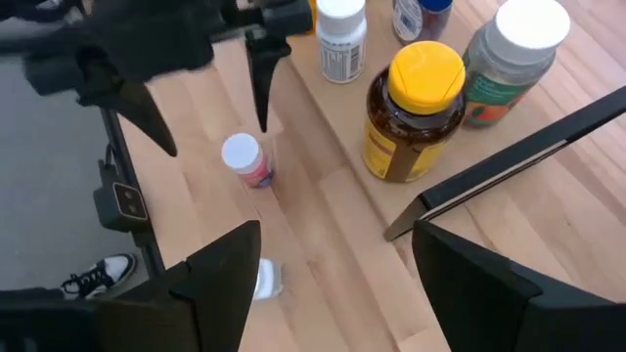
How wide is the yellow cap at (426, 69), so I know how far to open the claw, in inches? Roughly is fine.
2 in
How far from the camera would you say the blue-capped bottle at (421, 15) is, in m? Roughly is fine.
0.31 m
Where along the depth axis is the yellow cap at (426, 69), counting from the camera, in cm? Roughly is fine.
20 cm
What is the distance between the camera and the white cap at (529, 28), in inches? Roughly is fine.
9 in
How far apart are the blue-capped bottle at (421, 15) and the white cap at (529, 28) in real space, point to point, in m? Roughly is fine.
0.11 m
